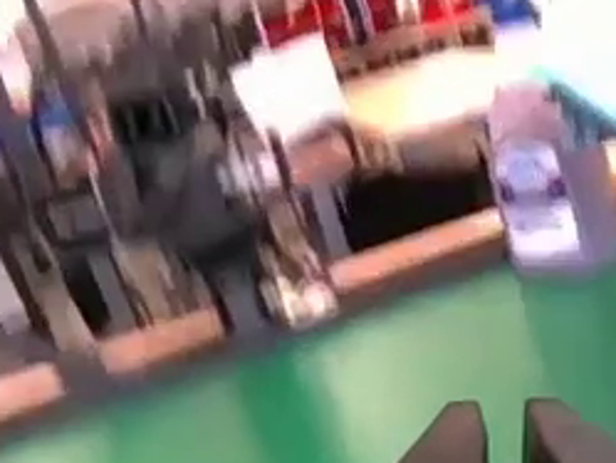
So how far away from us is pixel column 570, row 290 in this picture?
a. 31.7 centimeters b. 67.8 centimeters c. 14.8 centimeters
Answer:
b. 67.8 centimeters
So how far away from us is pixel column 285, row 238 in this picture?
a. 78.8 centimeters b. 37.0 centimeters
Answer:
a. 78.8 centimeters
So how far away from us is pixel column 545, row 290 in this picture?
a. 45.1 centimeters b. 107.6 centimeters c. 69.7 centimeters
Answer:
c. 69.7 centimeters
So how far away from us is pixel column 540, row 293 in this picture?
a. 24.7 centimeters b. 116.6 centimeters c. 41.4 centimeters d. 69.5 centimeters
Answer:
d. 69.5 centimeters
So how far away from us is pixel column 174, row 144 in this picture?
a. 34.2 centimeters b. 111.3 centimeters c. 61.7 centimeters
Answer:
c. 61.7 centimeters
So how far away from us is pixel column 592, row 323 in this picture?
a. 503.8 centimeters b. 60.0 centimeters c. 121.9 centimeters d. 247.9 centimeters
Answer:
b. 60.0 centimeters
